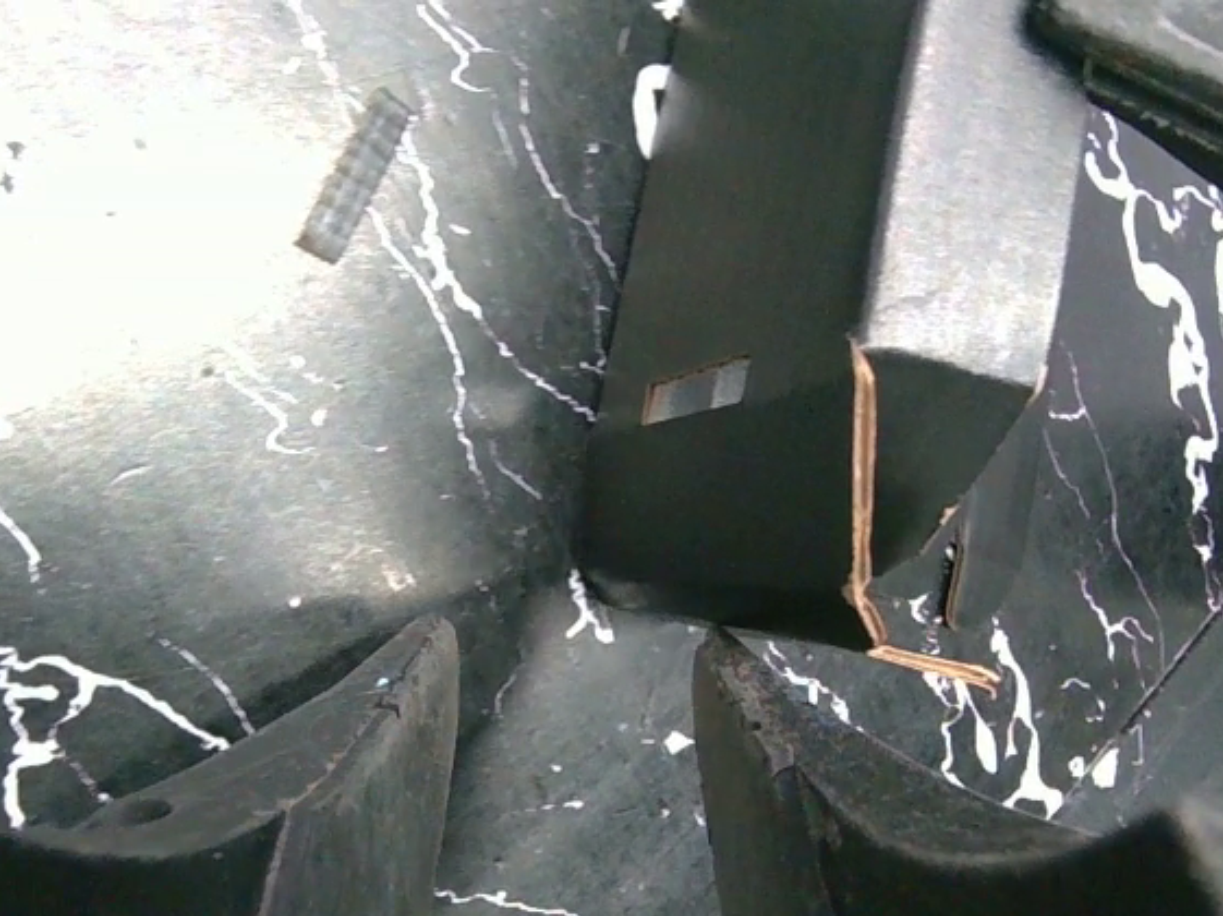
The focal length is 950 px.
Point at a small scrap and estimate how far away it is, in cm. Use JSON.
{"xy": [349, 186], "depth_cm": 15.1}
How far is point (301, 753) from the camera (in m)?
0.093
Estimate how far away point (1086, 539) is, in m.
0.263
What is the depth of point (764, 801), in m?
0.089
